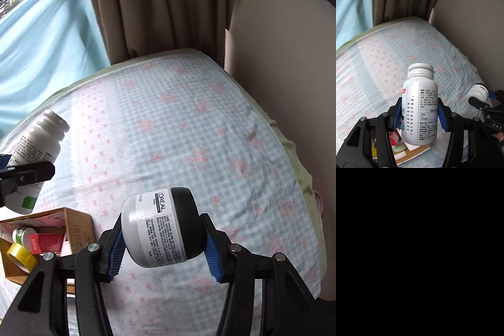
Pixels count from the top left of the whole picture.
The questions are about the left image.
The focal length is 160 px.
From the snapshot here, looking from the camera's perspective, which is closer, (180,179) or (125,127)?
(180,179)

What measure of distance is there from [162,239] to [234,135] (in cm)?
35.4

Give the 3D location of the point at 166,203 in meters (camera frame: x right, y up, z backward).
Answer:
(0.000, -0.021, -0.090)

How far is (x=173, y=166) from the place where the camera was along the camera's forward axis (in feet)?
1.171

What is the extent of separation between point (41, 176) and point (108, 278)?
0.125m

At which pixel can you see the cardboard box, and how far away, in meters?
(80,229), 0.266 meters

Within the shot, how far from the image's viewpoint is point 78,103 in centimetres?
48.3

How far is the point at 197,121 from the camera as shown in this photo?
39.7cm

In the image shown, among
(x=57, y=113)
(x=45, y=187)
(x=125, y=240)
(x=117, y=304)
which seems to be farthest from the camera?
(x=57, y=113)

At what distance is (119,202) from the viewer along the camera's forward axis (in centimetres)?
33.8

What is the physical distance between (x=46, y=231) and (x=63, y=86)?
0.841m

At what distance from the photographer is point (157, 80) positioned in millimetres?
478

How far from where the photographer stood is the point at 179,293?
244mm

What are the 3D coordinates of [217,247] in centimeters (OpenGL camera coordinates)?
(2.7, -4.3, -7.5)

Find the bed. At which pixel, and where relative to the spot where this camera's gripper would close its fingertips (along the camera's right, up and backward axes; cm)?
[188,129], offset (5.6, 14.1, -26.3)

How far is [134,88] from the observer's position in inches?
18.66

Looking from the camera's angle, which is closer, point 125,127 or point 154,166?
point 154,166

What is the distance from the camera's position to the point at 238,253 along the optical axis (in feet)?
0.221

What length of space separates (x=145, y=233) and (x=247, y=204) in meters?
0.289
